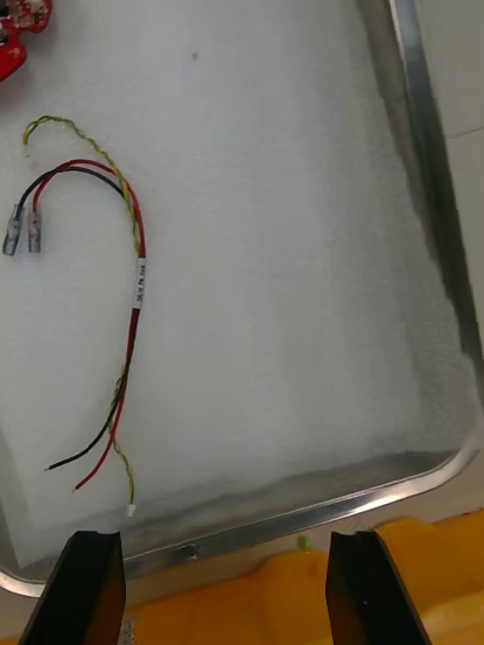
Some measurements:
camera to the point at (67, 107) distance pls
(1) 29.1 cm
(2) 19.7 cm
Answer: 2
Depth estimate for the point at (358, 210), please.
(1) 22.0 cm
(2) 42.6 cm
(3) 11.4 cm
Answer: 1
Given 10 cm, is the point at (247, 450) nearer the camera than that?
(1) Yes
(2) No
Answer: 2
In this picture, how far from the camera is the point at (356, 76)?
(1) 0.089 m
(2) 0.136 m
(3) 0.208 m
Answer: 3
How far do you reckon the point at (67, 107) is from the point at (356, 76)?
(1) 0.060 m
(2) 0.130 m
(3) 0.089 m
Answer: 2
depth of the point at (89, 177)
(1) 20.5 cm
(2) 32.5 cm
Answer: 1
